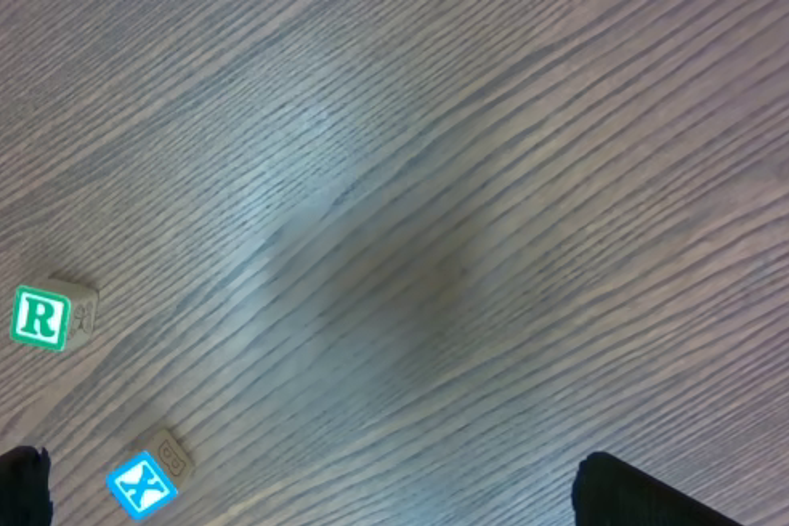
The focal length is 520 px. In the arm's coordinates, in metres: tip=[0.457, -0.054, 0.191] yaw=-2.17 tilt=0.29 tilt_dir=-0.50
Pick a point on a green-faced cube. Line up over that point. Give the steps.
Green-faced cube: at (53, 303)
Going straight down, the gripper lands at: (338, 300)
Gap right in the image ~ -0.146 m
Gap up in the image ~ 0.001 m
Image right, in the arm's axes = (cos(yaw), sin(yaw)) = (cos(-2.17), sin(-2.17)) = (-0.564, -0.826)
Image up, in the arm's axes = (-sin(yaw), cos(yaw)) = (0.826, -0.564)
Move = gap right * image right + gap up * image up = -0.146 * (-0.564, -0.826) + 0.001 * (0.826, -0.564) = (0.083, 0.120) m
Goal = tip + move = (0.457, -0.054) + (0.083, 0.120) = (0.540, 0.066) m
Distance to move = sqrt(0.083**2 + 0.120**2) = 0.146 m
Lined up before moving (within 0.02 m)? 0.146 >= 0.02, so no
